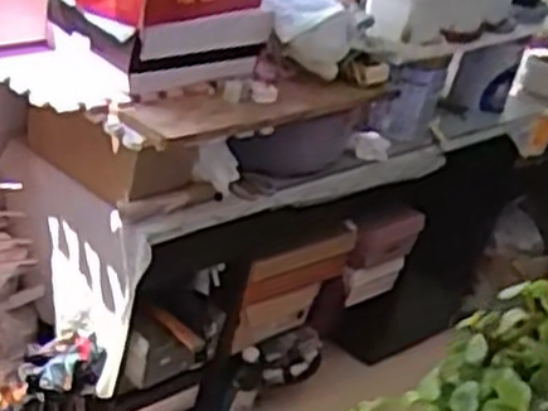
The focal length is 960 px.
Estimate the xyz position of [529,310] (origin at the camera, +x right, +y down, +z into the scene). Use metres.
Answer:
(0.123, 0.053, 0.512)

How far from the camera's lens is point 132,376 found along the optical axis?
65.68 inches

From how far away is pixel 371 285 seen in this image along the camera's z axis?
215.4cm

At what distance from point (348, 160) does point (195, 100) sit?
353 mm

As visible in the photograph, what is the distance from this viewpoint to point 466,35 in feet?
6.72

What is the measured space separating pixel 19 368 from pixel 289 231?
54.1 centimetres

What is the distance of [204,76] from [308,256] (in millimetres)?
429

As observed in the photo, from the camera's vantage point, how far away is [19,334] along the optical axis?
1.63 metres

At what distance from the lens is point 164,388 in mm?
1807

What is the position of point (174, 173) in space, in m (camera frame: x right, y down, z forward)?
(-0.157, -0.051, 1.525)

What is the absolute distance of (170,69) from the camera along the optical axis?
155.1 centimetres

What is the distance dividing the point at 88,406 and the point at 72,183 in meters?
0.43

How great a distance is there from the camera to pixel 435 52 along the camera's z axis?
2.02 meters

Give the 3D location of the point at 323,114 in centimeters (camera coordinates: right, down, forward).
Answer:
(7.8, -15.6, 174.1)

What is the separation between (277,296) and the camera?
73.99 inches

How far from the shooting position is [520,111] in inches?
95.34

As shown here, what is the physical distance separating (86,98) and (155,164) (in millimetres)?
151

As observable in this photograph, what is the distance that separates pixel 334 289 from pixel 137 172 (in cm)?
71.5
